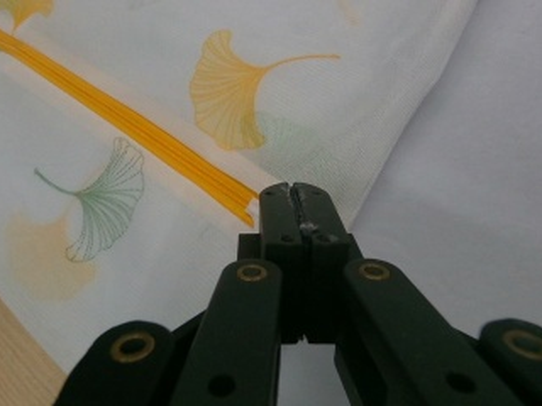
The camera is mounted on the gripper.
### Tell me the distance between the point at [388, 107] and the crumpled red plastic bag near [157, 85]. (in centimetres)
Not found.

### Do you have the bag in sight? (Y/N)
Y.

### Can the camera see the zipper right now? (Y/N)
Y.

